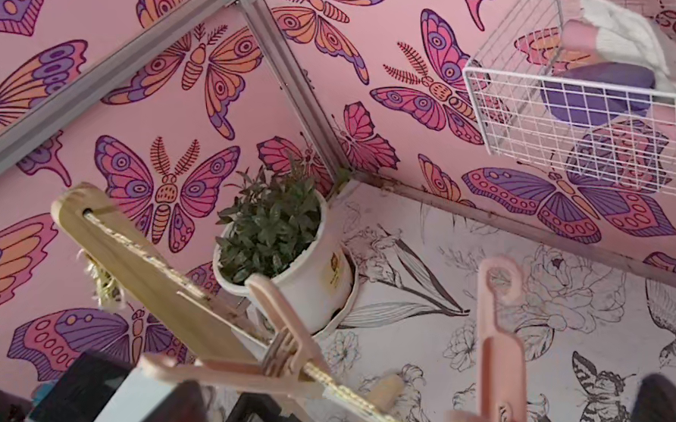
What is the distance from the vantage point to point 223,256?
0.74m

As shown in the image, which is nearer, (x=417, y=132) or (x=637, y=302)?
(x=637, y=302)

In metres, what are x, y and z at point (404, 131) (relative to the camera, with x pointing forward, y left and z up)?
(0.807, -0.109, 0.121)

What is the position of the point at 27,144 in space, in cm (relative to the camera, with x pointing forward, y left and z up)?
(65.7, 35.4, 8.0)

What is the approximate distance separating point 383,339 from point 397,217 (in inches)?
7.90

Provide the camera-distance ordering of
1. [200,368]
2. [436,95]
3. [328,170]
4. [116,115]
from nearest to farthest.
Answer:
[200,368], [436,95], [116,115], [328,170]

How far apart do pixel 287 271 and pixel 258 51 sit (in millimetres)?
363

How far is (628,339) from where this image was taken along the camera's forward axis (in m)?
0.58

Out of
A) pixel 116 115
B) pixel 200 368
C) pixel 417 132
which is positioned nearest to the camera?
pixel 200 368

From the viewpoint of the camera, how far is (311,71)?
0.86m

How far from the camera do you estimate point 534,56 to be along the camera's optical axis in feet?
1.72

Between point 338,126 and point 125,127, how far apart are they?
13.73 inches

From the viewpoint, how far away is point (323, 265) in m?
0.72

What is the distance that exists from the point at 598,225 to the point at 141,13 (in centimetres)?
67.1

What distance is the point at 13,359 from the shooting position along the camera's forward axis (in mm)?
744

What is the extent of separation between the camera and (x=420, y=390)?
663 mm

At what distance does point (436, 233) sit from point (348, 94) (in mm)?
254

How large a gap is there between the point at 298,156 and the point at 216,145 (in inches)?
6.70

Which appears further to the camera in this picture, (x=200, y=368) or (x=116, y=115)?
(x=116, y=115)

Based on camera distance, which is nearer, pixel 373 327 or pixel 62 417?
pixel 62 417

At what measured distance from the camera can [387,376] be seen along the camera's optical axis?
2.282 feet

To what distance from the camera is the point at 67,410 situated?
0.21 metres

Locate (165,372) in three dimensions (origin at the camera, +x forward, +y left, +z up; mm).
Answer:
(205, 59, -51)
